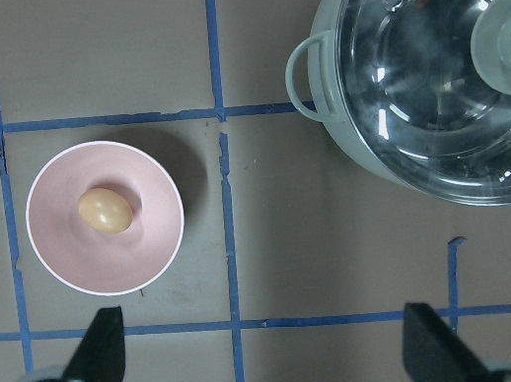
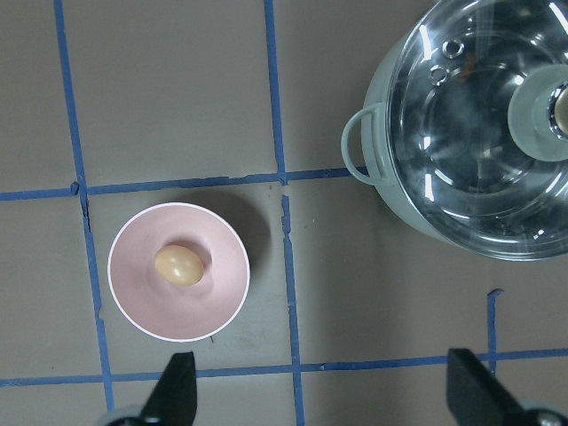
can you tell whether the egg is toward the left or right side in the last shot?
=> left
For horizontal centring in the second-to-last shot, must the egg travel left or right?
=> right
